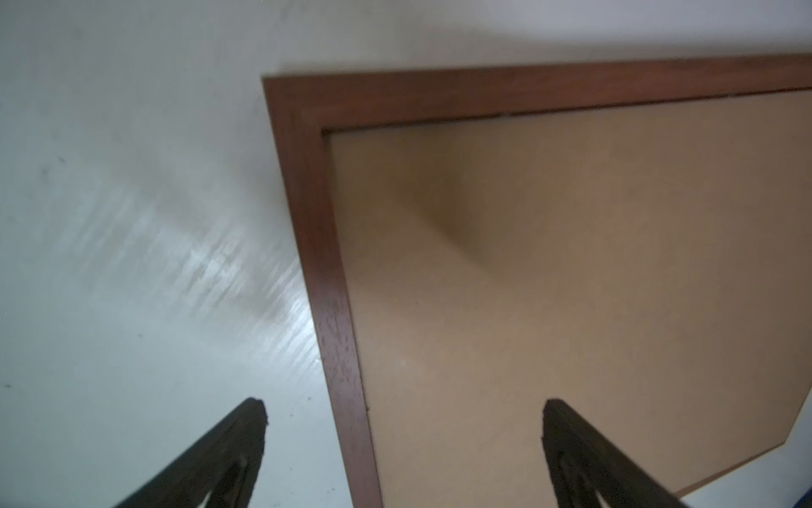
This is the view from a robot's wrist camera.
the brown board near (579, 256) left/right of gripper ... Right.
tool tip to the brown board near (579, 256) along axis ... 0.07 meters.
